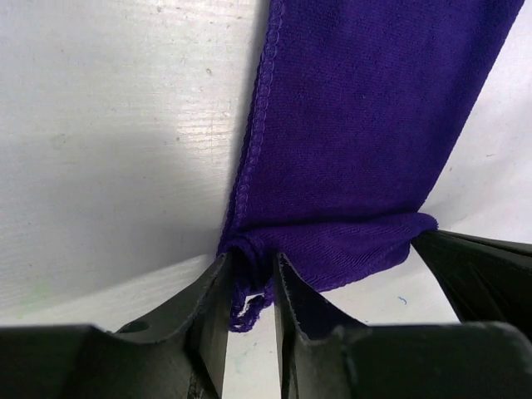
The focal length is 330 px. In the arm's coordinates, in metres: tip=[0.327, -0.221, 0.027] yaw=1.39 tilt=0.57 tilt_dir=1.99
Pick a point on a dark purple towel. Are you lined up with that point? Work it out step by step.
Dark purple towel: at (368, 85)
Spot straight below the gripper: (251, 253)
Offset right in the image ≈ 0.067 m
Offset up in the image ≈ 0.068 m
Image right, in the arm's axes = (cos(yaw), sin(yaw)) = (cos(1.39), sin(1.39)) = (0.180, 0.984)
Image up, in the arm's axes = (-sin(yaw), cos(yaw)) = (-0.984, 0.180)
Move = offset right · image right + offset up · image up = 0.067 · (0.180, 0.984) + 0.068 · (-0.984, 0.180) = (-0.055, 0.078) m
Target = tip + move = (0.327, -0.221) + (-0.055, 0.078) = (0.272, -0.143) m
Distance to move = √((-0.055)² + 0.078²) = 0.095 m
Lined up (within 0.02 m)? 0.095 ≥ 0.02, so no
